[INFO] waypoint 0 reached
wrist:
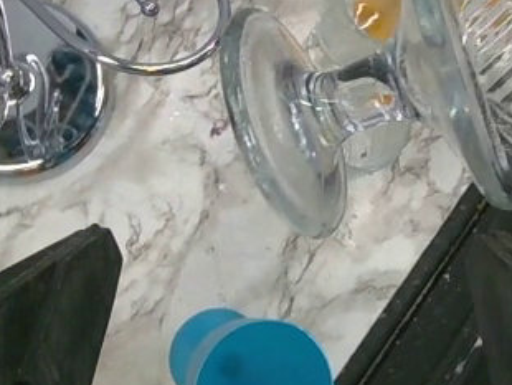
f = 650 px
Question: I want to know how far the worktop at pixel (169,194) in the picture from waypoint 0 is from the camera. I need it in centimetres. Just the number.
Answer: 53.5

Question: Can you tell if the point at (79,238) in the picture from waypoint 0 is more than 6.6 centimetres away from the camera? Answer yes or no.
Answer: Yes.

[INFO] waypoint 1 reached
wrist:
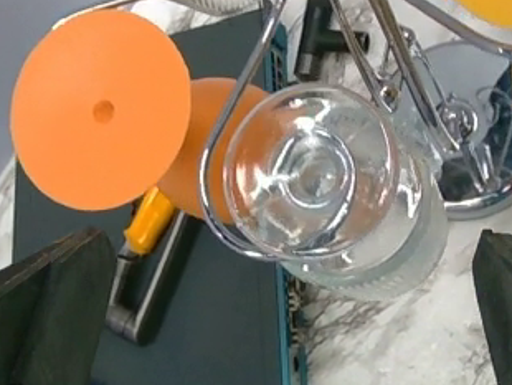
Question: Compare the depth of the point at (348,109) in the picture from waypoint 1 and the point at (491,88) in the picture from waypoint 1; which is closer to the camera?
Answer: point at (348,109) in the picture from waypoint 1

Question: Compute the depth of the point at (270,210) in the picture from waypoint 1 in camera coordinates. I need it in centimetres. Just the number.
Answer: 20.1

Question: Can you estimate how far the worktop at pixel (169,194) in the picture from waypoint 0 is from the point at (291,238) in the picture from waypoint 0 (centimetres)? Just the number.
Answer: 10.8

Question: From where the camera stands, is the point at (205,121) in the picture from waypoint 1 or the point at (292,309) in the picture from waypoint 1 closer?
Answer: point at (205,121) in the picture from waypoint 1

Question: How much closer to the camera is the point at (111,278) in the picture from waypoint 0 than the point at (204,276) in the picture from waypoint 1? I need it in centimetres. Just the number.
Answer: 40.6

